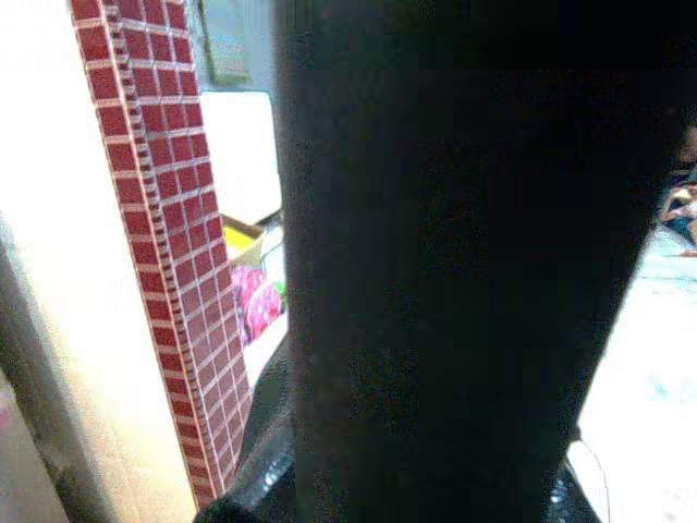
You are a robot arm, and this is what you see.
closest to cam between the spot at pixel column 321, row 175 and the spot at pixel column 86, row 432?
the spot at pixel column 321, row 175

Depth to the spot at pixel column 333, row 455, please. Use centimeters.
7.5 cm

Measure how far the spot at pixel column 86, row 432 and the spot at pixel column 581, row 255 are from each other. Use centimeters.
112.2 cm

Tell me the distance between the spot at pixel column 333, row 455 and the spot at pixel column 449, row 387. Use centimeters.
2.3 cm

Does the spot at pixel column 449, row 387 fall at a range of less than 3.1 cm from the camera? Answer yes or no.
no

